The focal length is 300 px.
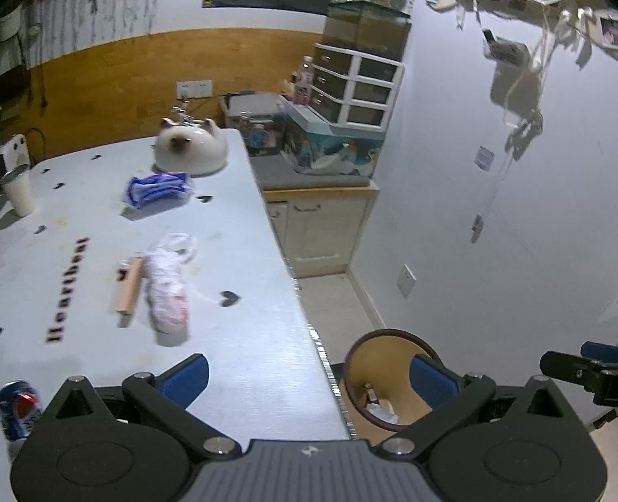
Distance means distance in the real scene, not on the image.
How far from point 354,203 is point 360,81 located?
506 mm

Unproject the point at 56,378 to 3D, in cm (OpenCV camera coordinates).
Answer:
(-31.3, 14.5, 24.9)

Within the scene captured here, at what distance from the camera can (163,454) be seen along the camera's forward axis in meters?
0.048

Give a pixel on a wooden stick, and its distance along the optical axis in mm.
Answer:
[128, 290], 342 mm

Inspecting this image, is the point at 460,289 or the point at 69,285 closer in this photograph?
the point at 69,285

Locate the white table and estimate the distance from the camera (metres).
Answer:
[249,315], 0.374 metres

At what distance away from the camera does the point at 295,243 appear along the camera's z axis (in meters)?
1.301

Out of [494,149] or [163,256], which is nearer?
[163,256]

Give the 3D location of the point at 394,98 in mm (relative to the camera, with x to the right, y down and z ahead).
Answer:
(317, -577, 1004)

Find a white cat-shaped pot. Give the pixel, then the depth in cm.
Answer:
(190,146), 58.3 cm

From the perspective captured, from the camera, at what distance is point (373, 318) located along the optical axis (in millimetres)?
1319

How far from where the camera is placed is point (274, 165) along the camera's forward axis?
1170mm

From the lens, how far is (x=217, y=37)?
111.1 cm

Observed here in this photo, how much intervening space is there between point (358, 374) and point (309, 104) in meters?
1.034

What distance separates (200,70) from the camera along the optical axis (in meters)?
1.189

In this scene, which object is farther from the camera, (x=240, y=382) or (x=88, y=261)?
(x=88, y=261)

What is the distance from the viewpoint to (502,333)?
0.665 metres

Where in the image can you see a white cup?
[18,192]

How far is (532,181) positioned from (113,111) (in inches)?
65.16

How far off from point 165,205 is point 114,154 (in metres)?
0.379

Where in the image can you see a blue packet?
[157,190]

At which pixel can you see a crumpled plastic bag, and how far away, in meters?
(167, 282), 0.336 meters

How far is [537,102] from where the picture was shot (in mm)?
485
